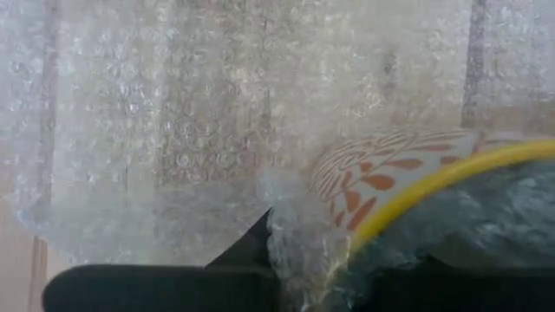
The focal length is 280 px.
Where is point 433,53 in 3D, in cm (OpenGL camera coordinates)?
(9.2, 6.2, -16.5)

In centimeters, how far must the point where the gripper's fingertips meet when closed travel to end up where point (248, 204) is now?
5.1

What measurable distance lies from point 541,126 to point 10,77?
0.986 ft

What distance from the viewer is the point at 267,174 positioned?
0.153 metres

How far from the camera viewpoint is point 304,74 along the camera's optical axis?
15.4 centimetres

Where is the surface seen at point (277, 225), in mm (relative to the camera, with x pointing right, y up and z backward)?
(0, -19, -77)

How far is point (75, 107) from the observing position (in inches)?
5.45

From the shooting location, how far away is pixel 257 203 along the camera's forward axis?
152mm

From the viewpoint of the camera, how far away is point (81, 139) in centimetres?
13.9

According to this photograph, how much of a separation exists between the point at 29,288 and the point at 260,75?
15.7cm

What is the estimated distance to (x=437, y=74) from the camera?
166 mm

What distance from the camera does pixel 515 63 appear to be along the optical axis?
174 millimetres

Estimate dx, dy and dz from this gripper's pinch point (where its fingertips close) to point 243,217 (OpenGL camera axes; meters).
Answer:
(-0.029, -0.014, -0.043)

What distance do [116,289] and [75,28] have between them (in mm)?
153

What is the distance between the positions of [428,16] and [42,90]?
213mm

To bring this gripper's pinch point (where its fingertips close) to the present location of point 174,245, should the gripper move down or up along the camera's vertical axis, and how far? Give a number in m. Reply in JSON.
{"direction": "down", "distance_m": 0.028}

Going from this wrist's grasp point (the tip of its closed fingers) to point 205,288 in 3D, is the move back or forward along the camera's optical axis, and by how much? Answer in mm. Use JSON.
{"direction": "back", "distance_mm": 75}

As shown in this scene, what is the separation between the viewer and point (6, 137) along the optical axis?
5.29 inches

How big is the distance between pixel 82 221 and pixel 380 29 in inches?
7.48

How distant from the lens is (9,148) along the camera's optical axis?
0.135 meters

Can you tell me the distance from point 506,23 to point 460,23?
3.2cm

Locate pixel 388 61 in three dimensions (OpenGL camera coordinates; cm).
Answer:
(6.3, 5.5, -16.1)
